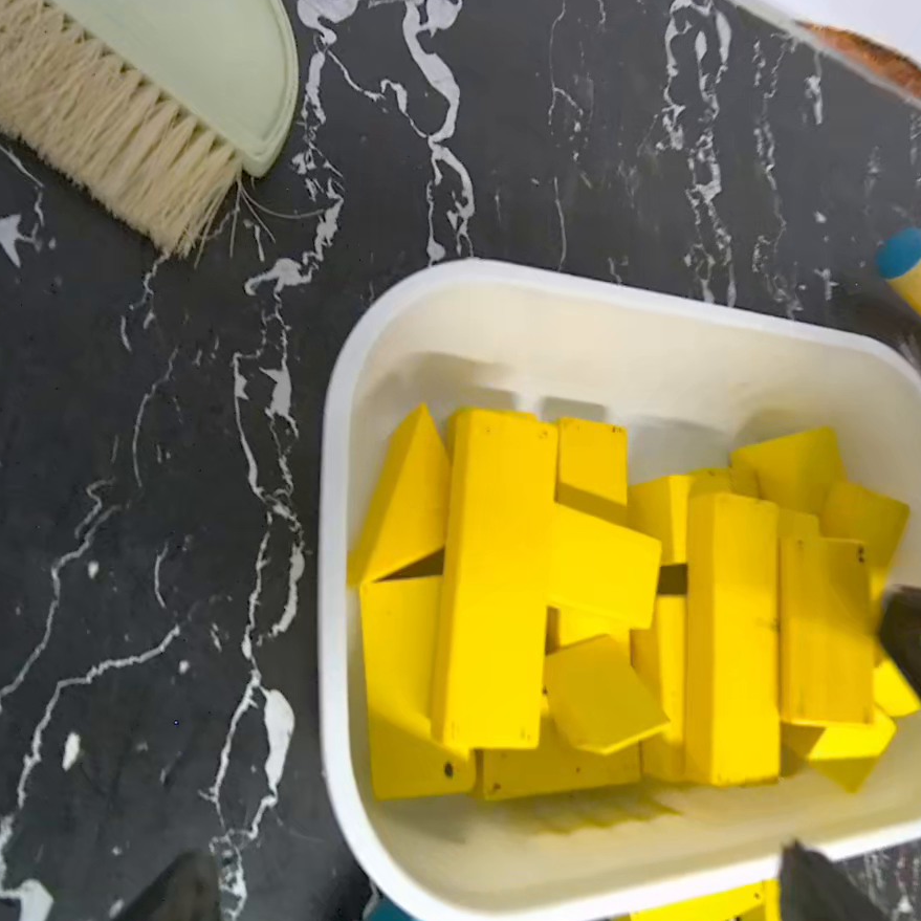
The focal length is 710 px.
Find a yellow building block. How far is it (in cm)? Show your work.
Location: (502, 470)
Endpoints: (442, 577), (548, 584)
Apparent span = sqrt((548 - 442)**2 + (584 - 577)**2) = 106 px
Real span ~ 3.2 cm
Distance from the camera = focal length * real span / apparent span = 710 * 3.2 / 106 = 21.4 cm
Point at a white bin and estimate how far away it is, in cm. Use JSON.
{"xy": [481, 335], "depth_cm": 22.0}
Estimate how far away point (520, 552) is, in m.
0.210
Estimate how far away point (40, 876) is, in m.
0.185
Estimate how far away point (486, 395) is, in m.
0.252
